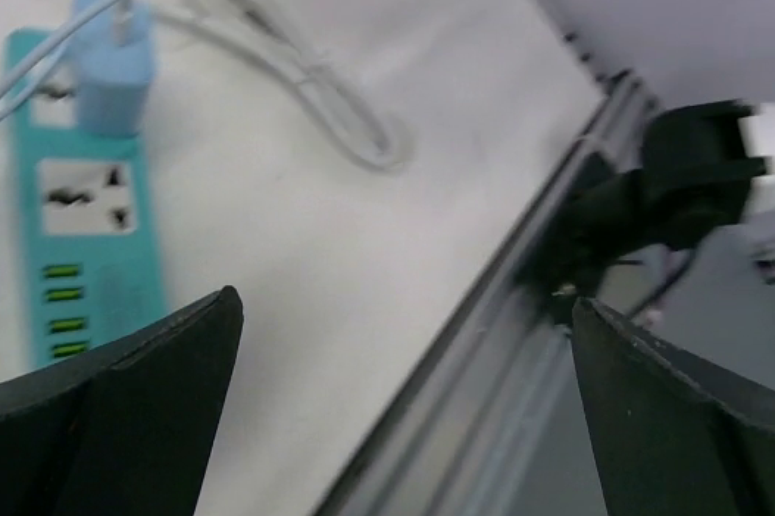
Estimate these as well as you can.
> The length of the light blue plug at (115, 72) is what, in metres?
0.05
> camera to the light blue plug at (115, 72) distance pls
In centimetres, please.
22
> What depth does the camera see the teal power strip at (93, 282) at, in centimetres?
23
